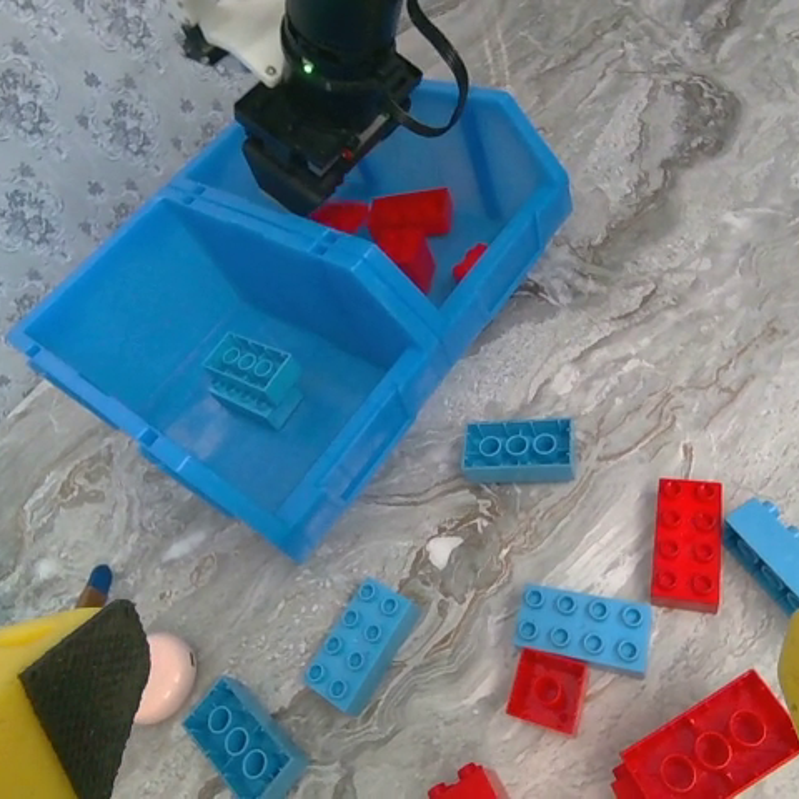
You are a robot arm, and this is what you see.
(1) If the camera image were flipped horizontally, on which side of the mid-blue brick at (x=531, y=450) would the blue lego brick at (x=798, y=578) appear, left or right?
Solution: Left
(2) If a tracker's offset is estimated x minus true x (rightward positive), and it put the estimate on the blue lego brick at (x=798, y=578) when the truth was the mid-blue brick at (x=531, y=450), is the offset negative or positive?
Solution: Positive
